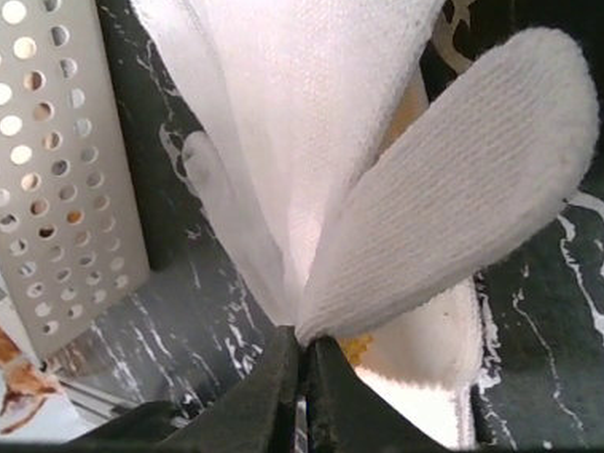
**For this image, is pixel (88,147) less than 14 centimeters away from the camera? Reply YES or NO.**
NO

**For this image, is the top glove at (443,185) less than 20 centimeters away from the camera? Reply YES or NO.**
YES

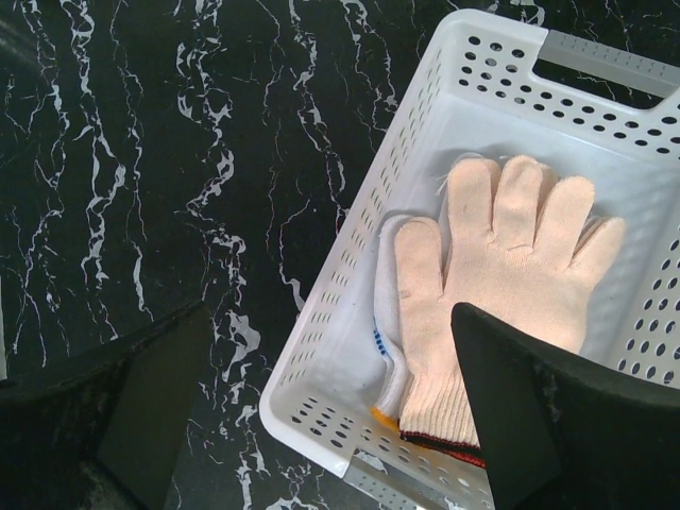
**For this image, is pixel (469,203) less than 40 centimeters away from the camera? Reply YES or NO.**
YES

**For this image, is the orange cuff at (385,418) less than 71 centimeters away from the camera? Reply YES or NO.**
YES

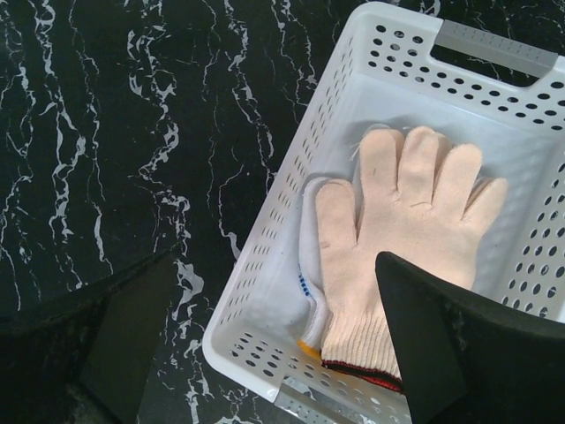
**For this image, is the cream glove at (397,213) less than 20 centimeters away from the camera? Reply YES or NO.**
NO

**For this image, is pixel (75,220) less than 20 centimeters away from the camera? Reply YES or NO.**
NO

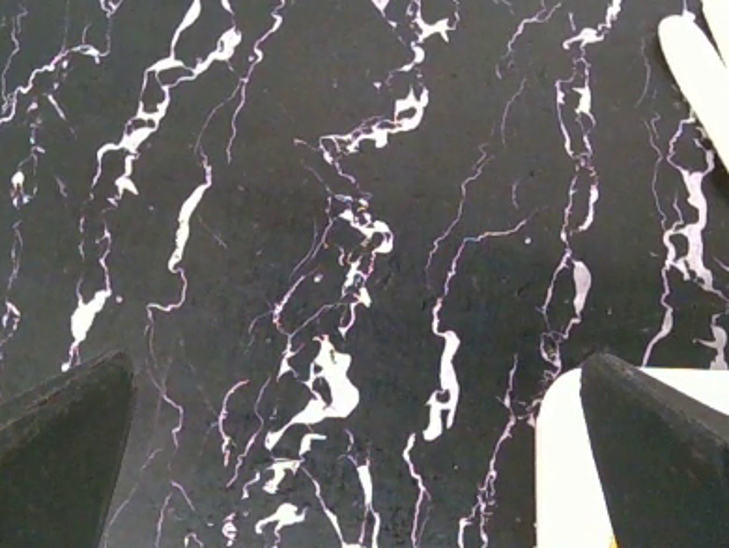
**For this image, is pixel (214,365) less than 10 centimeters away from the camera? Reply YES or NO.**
NO

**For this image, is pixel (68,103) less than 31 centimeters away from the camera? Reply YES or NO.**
NO

